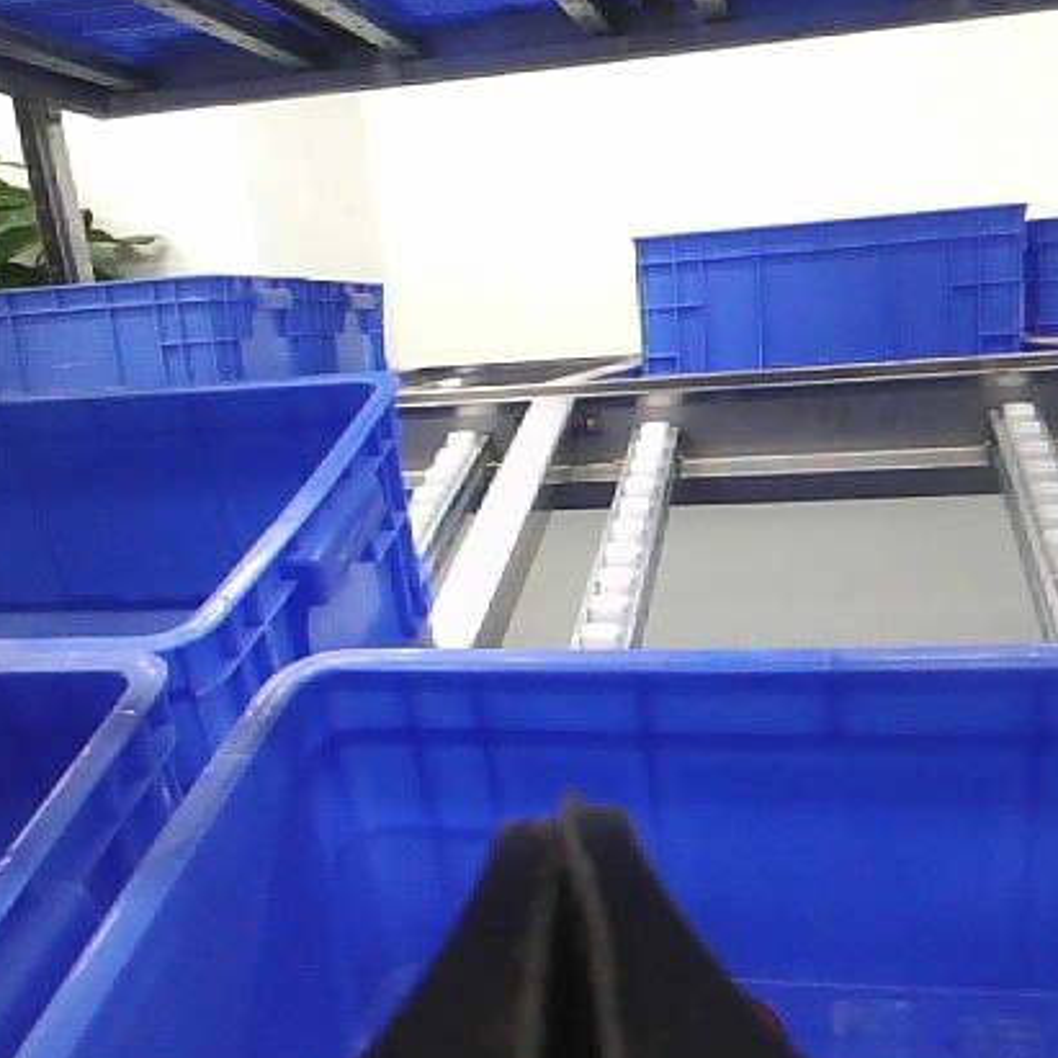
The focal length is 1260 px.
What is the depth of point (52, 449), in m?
0.847
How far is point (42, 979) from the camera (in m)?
0.412
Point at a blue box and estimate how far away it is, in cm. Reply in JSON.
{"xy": [199, 328], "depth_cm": 155.7}
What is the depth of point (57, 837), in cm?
42.1
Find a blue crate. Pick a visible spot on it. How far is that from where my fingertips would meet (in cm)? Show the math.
Where the fingertips would meet: at (562, 907), depth: about 11.7 cm
Blue crate: at (902, 284), depth: about 134.4 cm
Ahead = object depth - fingertip depth = 134.4 - 11.7 = 122.7 cm
Right of the fingertips: about 36.8 cm
Down from the fingertips: about -33.0 cm
Straight-line distance = sqrt(ahead^2 + right^2 + down^2) = sqrt(122.7^2 + 36.8^2 + (-33.0)^2) = 132.3 cm
